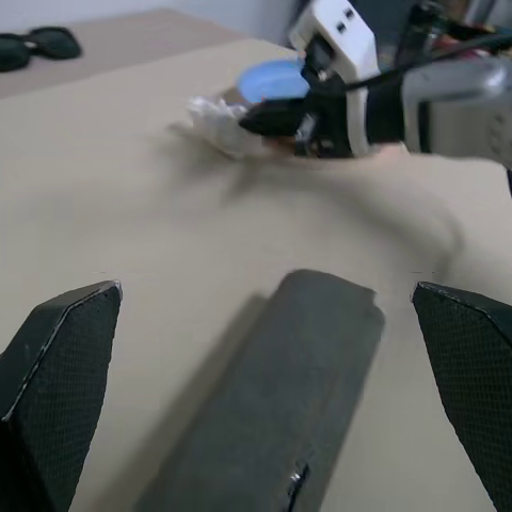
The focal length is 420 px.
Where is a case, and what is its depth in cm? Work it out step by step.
Location: (282, 385)
Edge pixels: (219, 378), (337, 455)
Size in pixels = √((337 - 219)² + (455 - 378)²) = 141 px
Physical size ≈ 5.6 cm
Depth = focal length × physical size / size in pixels = 420 × 5.6 / 141 = 16.7 cm
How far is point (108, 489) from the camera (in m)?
0.17
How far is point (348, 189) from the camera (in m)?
0.37
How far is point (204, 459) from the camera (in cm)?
15.0
